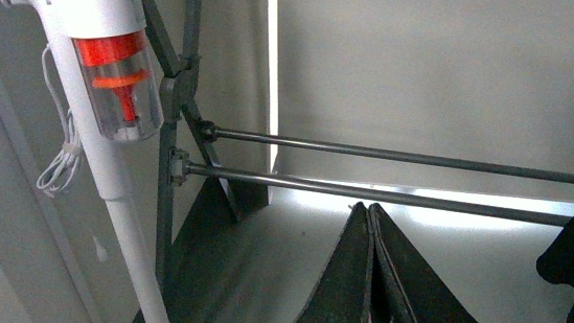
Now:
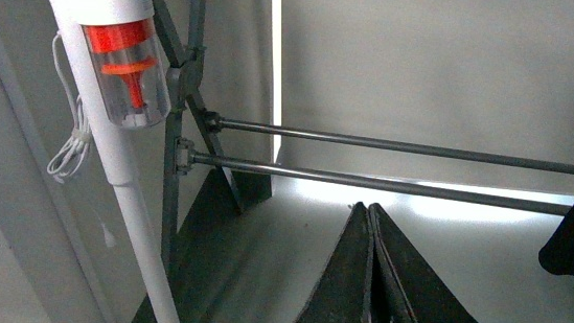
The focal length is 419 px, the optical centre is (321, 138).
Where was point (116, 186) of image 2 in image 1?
[108, 200]
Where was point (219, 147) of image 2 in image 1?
[214, 157]
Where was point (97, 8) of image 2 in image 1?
[87, 21]
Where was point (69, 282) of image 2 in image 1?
[60, 297]
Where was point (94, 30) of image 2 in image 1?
[85, 43]
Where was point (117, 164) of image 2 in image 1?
[109, 178]
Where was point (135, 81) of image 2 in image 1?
[127, 94]
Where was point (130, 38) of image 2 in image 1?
[121, 50]
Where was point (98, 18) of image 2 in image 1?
[89, 31]
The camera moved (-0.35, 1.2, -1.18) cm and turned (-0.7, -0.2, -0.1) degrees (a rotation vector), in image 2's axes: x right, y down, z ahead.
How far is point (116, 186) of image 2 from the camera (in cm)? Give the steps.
In image 1: (108, 200)
Lens distortion: small
Corrected for the turn = (108, 200) rotated by (0.7, 0.2, 0.1) degrees = (110, 194)
Parallax in y = 194 − 186 = 8 px, too small to triangulate
Estimated depth ≈ 63.5 cm
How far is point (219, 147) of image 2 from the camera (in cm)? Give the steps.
In image 1: (214, 157)
Lens distortion: small
Corrected for the turn = (214, 157) rotated by (0.7, 0.2, 0.1) degrees = (216, 152)
Parallax in y = 152 − 147 = 5 px, too small to triangulate
Estimated depth ≈ 114.0 cm
